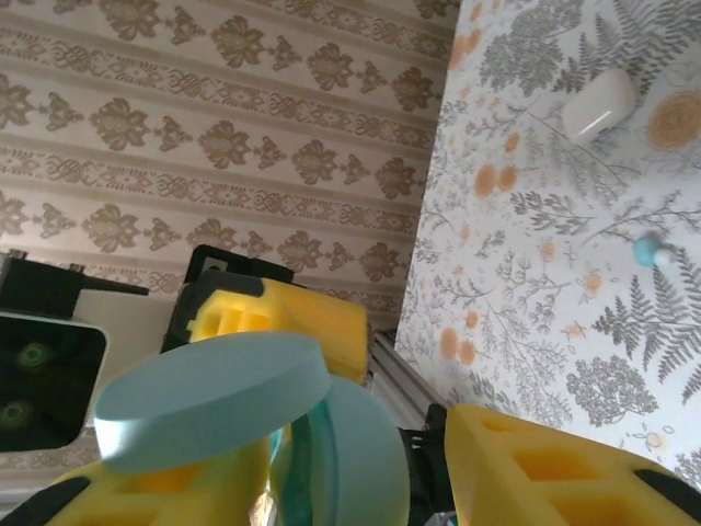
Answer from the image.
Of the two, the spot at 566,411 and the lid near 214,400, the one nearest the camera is the lid near 214,400.
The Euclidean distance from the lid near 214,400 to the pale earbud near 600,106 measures 37.9 centimeters.
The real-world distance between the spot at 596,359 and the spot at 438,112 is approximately 49.1 centimeters.
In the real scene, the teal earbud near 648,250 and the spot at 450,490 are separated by 28.5 centimeters, point to point.
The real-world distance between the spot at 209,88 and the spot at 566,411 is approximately 58.0 centimeters.
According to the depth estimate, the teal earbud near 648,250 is 29.8 centimeters from the camera.
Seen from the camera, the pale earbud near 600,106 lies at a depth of 33.7 centimeters.
